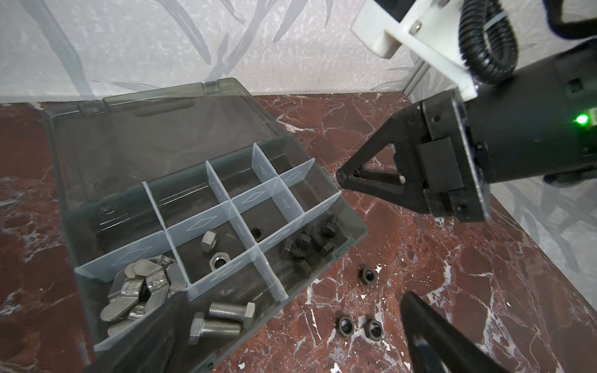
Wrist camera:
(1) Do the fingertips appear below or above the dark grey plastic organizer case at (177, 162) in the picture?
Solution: Below.
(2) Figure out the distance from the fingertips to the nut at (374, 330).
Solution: 9.5in.
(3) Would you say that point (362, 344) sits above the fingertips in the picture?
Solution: No.
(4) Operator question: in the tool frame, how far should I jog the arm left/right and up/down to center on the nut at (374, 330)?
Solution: Right: 4.0in and down: 7.6in.
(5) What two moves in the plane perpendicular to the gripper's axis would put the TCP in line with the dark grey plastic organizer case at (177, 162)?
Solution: Left: 7.2in and down: 1.1in.
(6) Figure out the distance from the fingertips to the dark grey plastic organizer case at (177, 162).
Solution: 12.2in.
